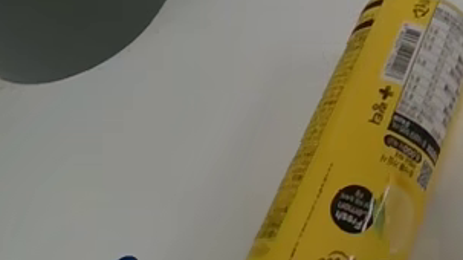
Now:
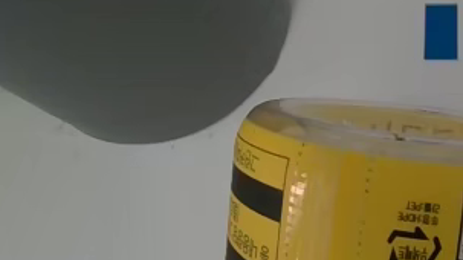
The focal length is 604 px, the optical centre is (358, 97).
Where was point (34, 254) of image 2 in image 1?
out of view
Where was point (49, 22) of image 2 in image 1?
out of view
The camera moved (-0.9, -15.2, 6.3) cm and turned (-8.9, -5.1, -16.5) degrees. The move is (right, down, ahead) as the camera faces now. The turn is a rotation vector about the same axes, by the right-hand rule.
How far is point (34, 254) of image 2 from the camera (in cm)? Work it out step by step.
In image 1: out of view, so can't triangulate
Depth by eye ≈ 31.7 cm
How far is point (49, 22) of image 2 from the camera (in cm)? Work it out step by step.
In image 1: out of view, so can't triangulate
Depth by eye ≈ 20.8 cm
